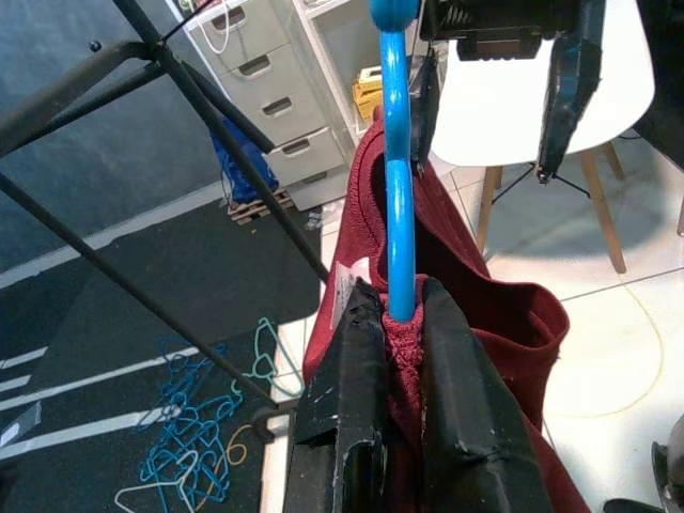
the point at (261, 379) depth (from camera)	114.5cm
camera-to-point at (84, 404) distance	131.2cm
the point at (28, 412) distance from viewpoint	138.8cm
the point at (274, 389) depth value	111.1cm
